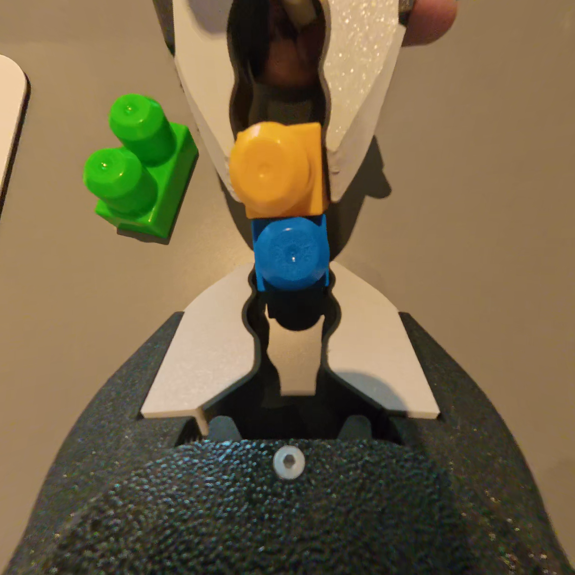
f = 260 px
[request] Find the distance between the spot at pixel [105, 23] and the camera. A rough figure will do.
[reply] 19cm
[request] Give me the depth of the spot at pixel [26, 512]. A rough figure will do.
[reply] 12cm
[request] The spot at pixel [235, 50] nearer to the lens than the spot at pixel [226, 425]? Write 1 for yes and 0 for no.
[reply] 0
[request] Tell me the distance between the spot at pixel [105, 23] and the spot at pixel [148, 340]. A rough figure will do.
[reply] 25cm
